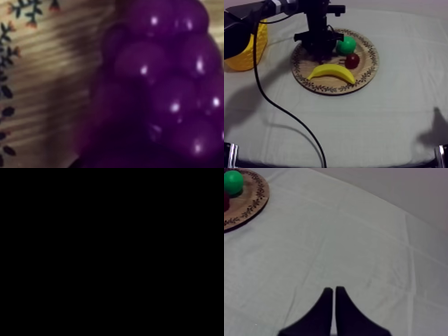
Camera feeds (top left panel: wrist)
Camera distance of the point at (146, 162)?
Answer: 0.098 m
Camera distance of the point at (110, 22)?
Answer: 0.138 m
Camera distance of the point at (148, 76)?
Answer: 0.101 m
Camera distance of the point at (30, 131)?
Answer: 0.160 m
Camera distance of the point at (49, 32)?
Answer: 0.143 m
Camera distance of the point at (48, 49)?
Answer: 0.146 m
